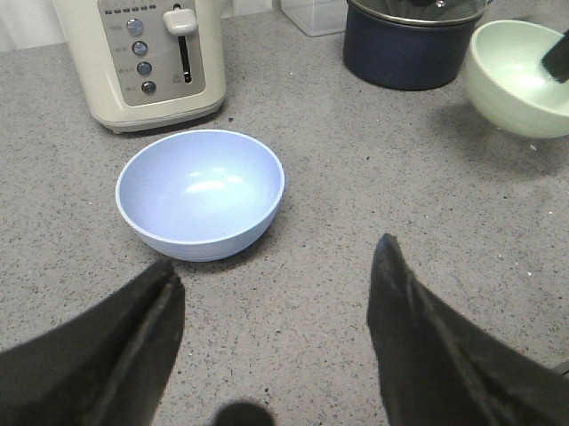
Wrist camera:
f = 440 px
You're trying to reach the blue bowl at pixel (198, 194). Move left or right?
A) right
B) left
B) left

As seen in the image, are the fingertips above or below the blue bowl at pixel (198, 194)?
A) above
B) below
B) below

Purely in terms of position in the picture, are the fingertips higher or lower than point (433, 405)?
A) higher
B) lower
A) higher

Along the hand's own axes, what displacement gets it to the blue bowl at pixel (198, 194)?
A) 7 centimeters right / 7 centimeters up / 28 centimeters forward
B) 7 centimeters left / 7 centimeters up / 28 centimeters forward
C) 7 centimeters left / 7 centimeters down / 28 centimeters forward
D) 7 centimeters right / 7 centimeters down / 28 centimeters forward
C) 7 centimeters left / 7 centimeters down / 28 centimeters forward

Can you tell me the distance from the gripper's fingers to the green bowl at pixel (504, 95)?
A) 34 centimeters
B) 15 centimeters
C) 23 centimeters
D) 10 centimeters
A) 34 centimeters

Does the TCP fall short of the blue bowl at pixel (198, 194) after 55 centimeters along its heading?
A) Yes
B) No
B) No

